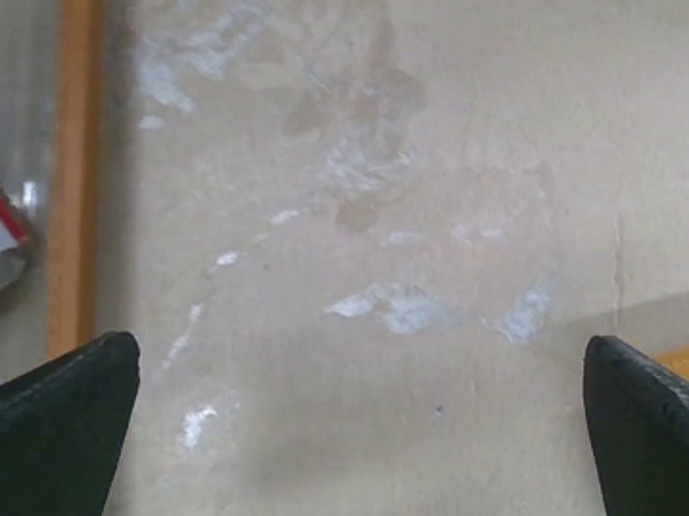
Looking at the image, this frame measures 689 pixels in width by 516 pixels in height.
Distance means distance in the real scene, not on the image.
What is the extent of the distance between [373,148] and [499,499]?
117 millimetres

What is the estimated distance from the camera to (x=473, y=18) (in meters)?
0.25

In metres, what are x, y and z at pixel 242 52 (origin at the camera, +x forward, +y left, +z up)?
(0.254, 0.034, 0.070)

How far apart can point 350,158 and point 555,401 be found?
0.10 metres

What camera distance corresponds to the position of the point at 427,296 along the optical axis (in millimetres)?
237

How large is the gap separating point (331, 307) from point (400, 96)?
7.4cm

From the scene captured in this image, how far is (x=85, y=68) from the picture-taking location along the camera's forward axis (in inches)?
8.88

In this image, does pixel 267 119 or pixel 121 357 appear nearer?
pixel 121 357

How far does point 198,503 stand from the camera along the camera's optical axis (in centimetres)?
23.0

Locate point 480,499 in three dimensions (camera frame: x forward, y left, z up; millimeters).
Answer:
(226, -42, -73)

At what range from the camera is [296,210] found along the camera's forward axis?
0.800 ft

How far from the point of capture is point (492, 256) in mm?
238

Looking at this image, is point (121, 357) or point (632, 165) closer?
point (121, 357)

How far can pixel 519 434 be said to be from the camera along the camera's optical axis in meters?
0.23

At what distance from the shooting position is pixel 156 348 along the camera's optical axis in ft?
0.78

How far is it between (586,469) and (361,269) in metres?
0.09

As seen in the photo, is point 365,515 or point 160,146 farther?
point 160,146

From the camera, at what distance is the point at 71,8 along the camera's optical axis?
22.8 centimetres

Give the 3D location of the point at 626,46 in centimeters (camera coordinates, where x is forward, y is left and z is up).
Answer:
(24.8, -9.8, 7.3)

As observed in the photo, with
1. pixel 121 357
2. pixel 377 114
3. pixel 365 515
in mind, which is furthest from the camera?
pixel 377 114

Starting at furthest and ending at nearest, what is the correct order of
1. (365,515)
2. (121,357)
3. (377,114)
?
(377,114), (365,515), (121,357)

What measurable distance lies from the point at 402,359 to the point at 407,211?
47 millimetres

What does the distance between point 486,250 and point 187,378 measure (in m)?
0.10
